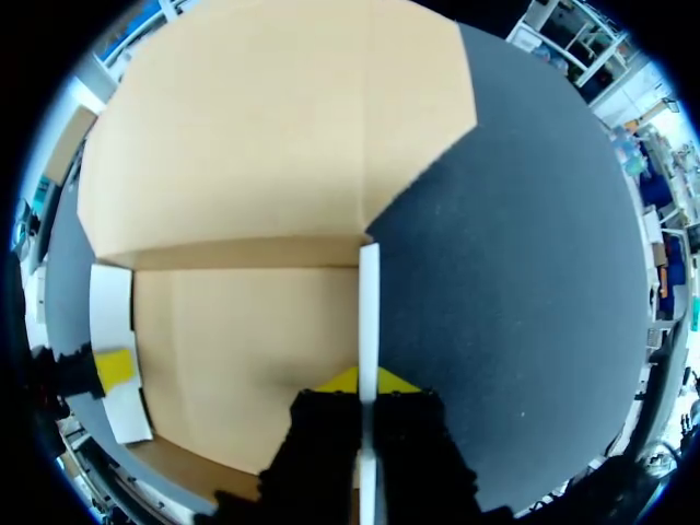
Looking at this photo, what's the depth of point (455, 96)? Looks like 11.9cm.
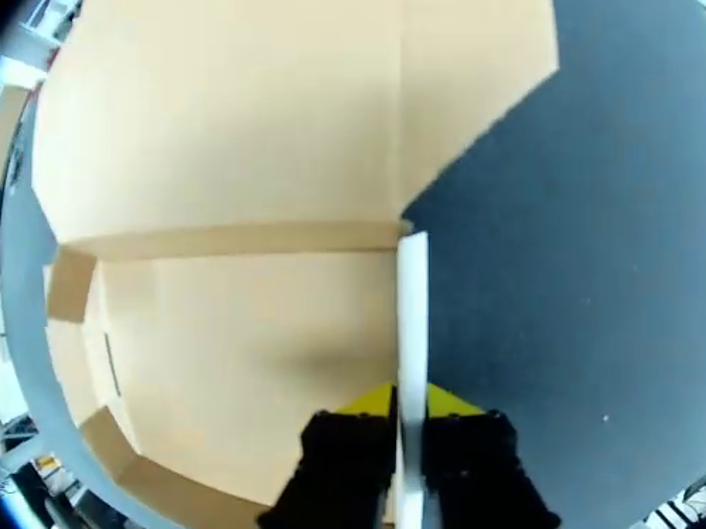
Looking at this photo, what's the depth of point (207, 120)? Looks like 11.6cm.
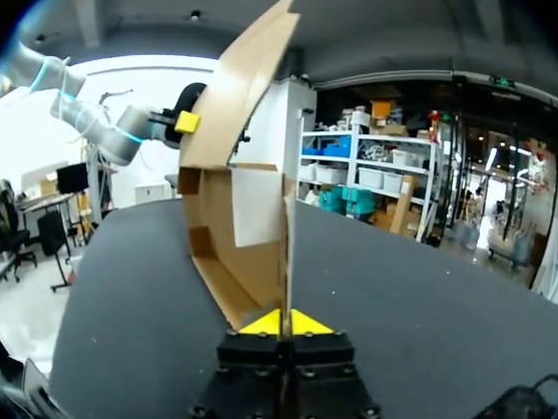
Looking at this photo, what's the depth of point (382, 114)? Looks like 238.9cm.
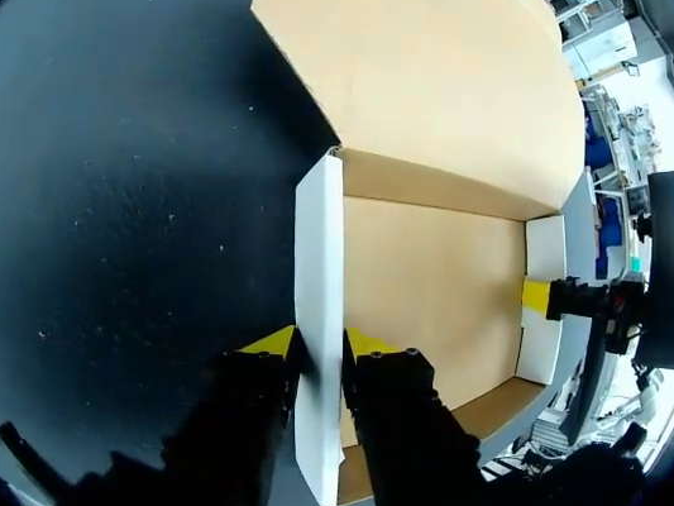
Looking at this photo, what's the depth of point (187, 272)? Looks like 9.3cm.
